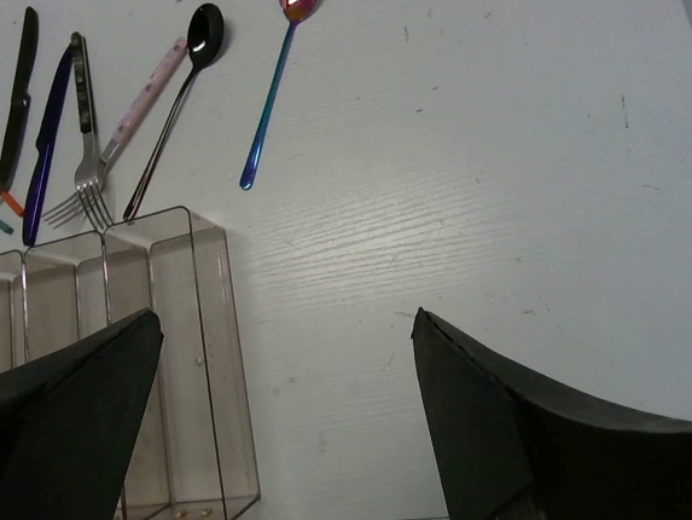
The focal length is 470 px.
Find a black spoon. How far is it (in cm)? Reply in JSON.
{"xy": [207, 26], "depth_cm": 41.5}
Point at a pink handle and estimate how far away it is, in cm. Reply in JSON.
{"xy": [162, 74], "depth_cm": 43.7}
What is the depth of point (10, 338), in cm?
45.5
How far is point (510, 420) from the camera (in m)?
0.08
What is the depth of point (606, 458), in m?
0.06
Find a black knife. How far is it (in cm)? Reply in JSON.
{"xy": [28, 51], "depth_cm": 49.5}
